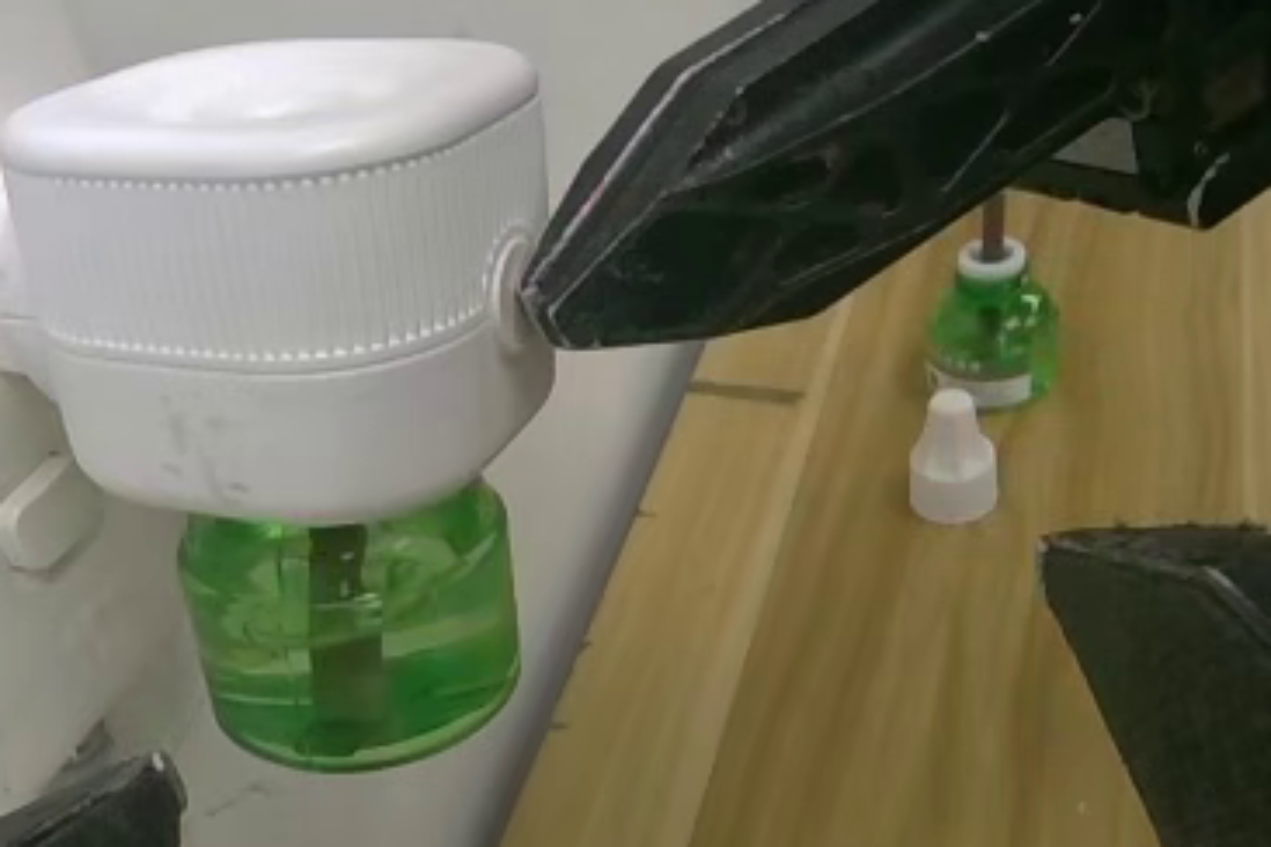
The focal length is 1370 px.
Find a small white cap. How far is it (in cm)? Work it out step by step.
Position in the image: (953, 463)
Opposite edges: (954, 390), (954, 522)
Apparent size = 522 - 390 = 132 px
Actual size ~ 3.6 cm
Depth = focal length * actual size / apparent size = 1370 * 3.6 / 132 = 37.4 cm
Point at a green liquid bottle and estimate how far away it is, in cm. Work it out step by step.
Position in the image: (359, 640)
Opposite edges: (198, 654), (515, 615)
Apparent size = sqrt((515 - 198)**2 + (654 - 615)**2) = 319 px
Actual size ~ 3.8 cm
Depth = focal length * actual size / apparent size = 1370 * 3.8 / 319 = 16.3 cm
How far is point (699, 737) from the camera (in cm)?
34.6
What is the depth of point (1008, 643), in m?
0.345
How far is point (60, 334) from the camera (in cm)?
14.0
